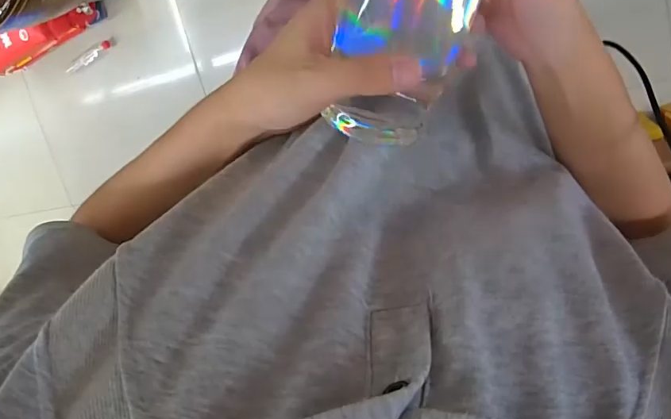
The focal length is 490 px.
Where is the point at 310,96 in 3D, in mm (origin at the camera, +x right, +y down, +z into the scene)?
(-13, -61, 260)

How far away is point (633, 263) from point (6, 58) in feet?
5.607

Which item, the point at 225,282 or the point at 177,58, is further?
the point at 177,58

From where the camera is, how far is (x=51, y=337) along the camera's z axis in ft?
0.643

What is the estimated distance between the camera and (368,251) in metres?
0.251

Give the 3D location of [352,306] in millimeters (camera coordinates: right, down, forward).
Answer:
(8, 44, 221)

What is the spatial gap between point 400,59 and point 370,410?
0.170m

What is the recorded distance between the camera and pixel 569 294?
0.222m

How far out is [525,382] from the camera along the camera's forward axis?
19.2 centimetres

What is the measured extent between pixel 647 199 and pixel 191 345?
323 mm

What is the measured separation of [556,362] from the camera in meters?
0.198

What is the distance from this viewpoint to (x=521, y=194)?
282 mm

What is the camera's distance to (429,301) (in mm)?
221

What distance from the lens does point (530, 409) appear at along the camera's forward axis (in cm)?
18.4

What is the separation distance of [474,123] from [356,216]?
131 mm

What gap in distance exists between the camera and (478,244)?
0.787 ft

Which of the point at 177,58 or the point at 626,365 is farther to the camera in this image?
the point at 177,58

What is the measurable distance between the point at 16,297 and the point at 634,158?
0.422 metres

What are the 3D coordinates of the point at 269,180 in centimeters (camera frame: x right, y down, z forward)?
(-3.8, -1.7, 28.0)

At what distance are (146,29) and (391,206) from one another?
1519mm
